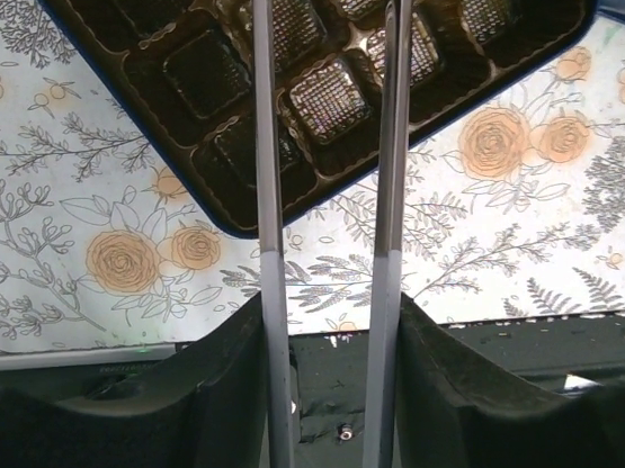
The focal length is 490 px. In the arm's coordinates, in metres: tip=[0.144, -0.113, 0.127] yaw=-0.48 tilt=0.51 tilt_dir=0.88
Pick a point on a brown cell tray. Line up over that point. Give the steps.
Brown cell tray: pixel (153, 18)
Going straight down, the gripper lands at: (309, 190)
Gap right in the picture ≈ -0.063 m
Gap up in the picture ≈ 0.084 m
Picture right, in the arm's axes = (cos(yaw), sin(yaw)) = (cos(-0.48), sin(-0.48)) = (0.887, -0.462)
Picture up, in the arm's axes = (-sin(yaw), cos(yaw)) = (0.462, 0.887)
Move = gap right × picture right + gap up × picture up = -0.063 × (0.887, -0.462) + 0.084 × (0.462, 0.887) = (-0.017, 0.104) m
Target = tip + move = (0.144, -0.113) + (-0.017, 0.104) = (0.127, -0.009) m
Length of the move = √((-0.017)² + 0.104²) = 0.105 m
Lined up already (within 0.02 m)? 0.105 ≥ 0.02, so no
